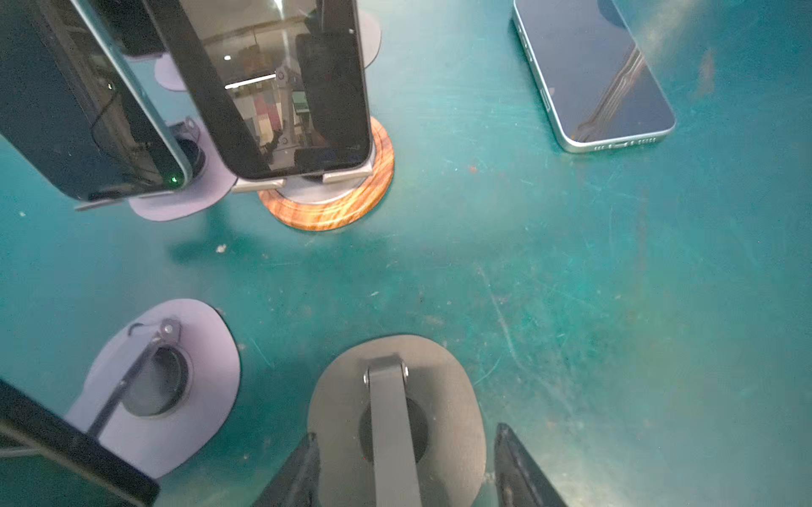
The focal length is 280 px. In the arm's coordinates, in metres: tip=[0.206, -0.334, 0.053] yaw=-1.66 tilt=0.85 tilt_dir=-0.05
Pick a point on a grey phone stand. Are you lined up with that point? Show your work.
Grey phone stand: pixel (444, 395)
Where the gripper would land, going straight down: (401, 435)
Error right in the image ≈ 0.021 m
Error up in the image ≈ 0.016 m
Image right, in the arm's axes = (cos(yaw), sin(yaw)) = (cos(-1.66), sin(-1.66)) = (-0.089, -0.996)
Image up, in the arm's axes = (-sin(yaw), cos(yaw)) = (0.996, -0.089)
Move = error right * image right + error up * image up = 0.021 * (-0.089, -0.996) + 0.016 * (0.996, -0.089) = (0.014, -0.022) m
Goal = tip + move = (0.206, -0.334) + (0.014, -0.022) = (0.220, -0.356) m
Length of the move = sqrt(0.014^2 + (-0.022)^2) = 0.026 m
Lined up (within 0.02 m)? 0.026 >= 0.02, so no
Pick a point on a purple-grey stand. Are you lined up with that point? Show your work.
Purple-grey stand: pixel (153, 385)
Where the gripper would land, going straight down: (401, 435)
Error right in the image ≈ -0.128 m
Error up in the image ≈ 0.022 m
Image right, in the arm's axes = (cos(yaw), sin(yaw)) = (cos(-1.66), sin(-1.66)) = (-0.089, -0.996)
Image up, in the arm's axes = (-sin(yaw), cos(yaw)) = (0.996, -0.089)
Move = error right * image right + error up * image up = -0.128 * (-0.089, -0.996) + 0.022 * (0.996, -0.089) = (0.033, 0.126) m
Goal = tip + move = (0.206, -0.334) + (0.033, 0.126) = (0.239, -0.208) m
Length of the move = sqrt(0.033^2 + 0.126^2) = 0.130 m
Lined up (within 0.02 m)? 0.130 >= 0.02, so no
